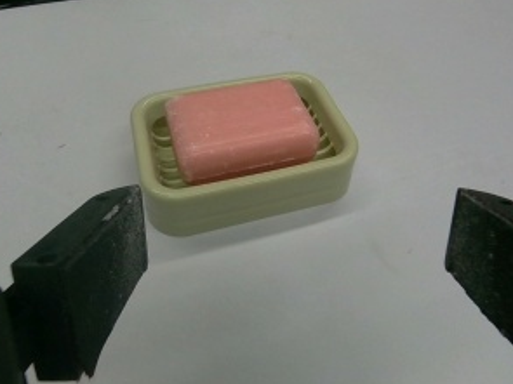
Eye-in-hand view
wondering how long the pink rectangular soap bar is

75 mm

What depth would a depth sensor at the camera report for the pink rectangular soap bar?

196 mm

